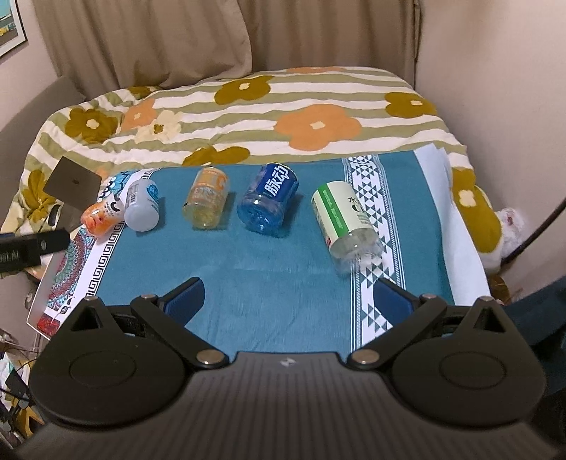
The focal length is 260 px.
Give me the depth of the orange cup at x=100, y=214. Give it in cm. 37.9cm
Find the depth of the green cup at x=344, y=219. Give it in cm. 30.0cm
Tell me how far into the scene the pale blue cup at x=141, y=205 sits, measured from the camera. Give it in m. 0.370m
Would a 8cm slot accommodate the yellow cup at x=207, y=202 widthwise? yes
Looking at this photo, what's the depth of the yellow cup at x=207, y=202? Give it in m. 0.358m
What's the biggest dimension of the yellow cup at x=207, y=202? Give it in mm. 97mm
